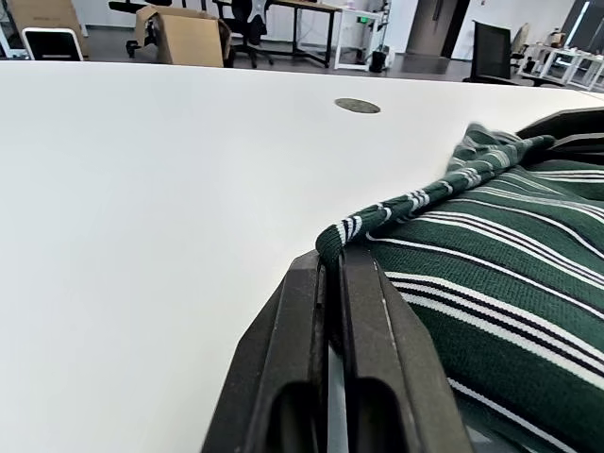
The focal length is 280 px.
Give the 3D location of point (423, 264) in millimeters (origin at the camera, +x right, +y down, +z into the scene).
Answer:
(33, 7, 85)

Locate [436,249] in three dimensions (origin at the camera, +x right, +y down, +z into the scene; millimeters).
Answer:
(38, 2, 87)

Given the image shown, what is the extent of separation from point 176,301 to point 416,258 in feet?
0.347

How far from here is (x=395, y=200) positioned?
3.68 inches

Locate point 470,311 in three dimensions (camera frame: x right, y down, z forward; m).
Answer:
(0.041, 0.018, 0.074)

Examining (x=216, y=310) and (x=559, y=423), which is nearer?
(x=559, y=423)

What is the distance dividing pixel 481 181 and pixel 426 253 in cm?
6.7

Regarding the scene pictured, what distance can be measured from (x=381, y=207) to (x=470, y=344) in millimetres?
44

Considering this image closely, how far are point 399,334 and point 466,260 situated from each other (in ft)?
0.137

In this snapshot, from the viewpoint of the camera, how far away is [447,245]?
0.289 ft

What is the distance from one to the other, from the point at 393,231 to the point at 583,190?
159 mm

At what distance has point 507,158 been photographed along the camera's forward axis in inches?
6.05

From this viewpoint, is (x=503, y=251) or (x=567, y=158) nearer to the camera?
(x=503, y=251)

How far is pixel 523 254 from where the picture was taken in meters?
0.098

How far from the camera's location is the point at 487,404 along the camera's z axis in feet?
0.222

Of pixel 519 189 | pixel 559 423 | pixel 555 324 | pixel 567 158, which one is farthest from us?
pixel 567 158

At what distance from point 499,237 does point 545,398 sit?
47 mm

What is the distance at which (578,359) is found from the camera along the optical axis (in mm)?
77

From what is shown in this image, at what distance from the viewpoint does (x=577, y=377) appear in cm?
6.6

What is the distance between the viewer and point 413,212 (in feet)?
0.325

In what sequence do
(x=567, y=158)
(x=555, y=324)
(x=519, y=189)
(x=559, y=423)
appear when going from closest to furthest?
(x=559, y=423) → (x=555, y=324) → (x=519, y=189) → (x=567, y=158)

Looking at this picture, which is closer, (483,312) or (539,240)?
(483,312)

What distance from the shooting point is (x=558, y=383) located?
0.211 feet
